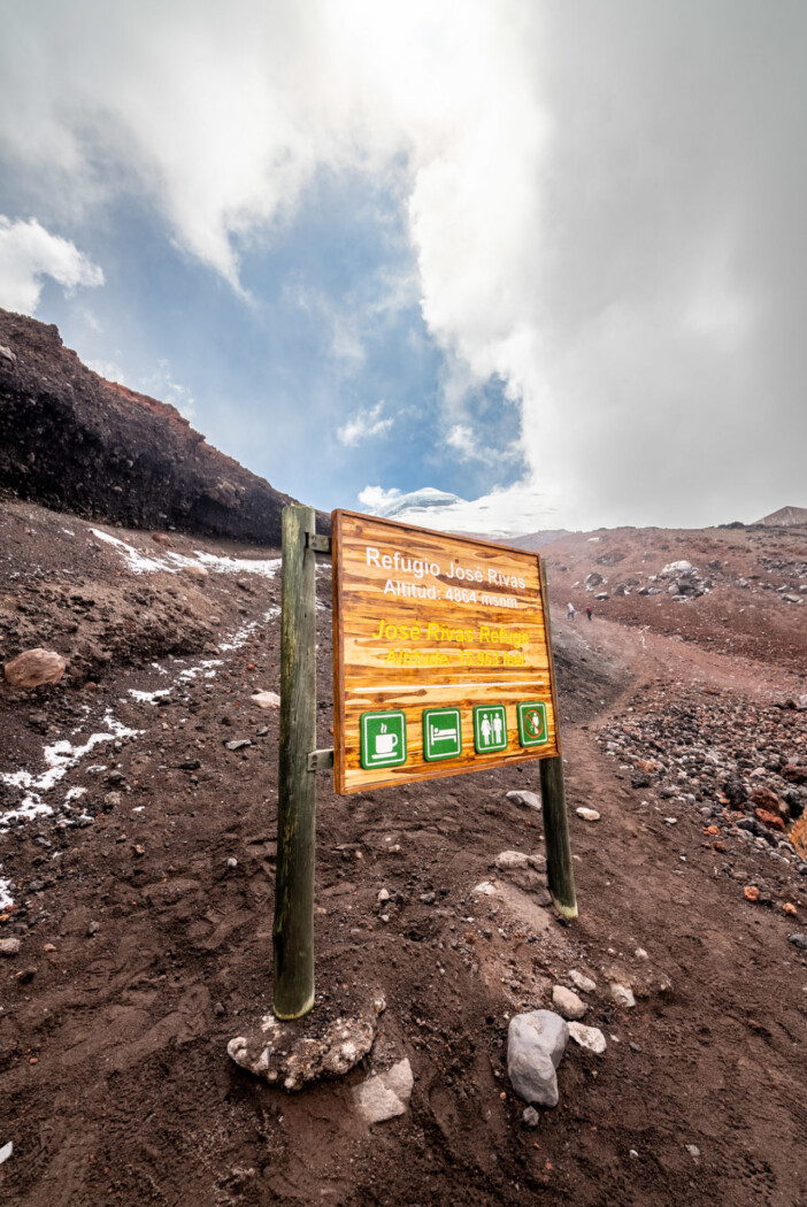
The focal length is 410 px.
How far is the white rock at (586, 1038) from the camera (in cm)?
280.5
